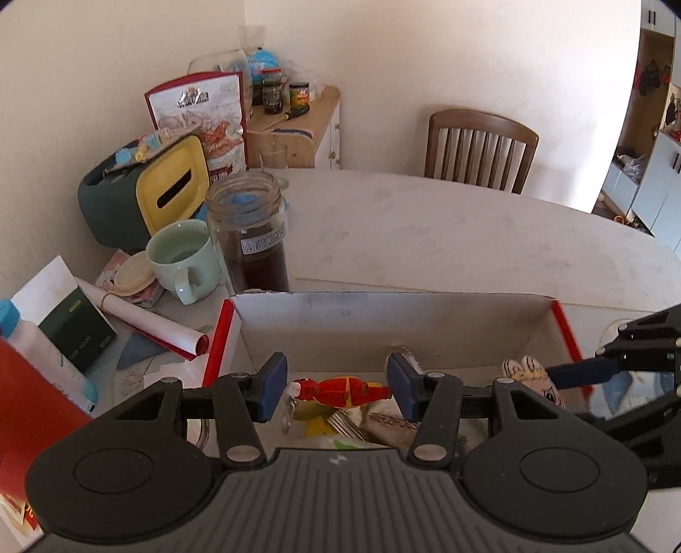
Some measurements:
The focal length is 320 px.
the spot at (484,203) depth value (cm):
54.8
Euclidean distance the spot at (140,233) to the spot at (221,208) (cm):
25.3
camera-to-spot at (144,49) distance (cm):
44.2
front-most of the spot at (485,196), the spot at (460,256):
spot at (460,256)
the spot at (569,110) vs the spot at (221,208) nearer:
spot at (221,208)
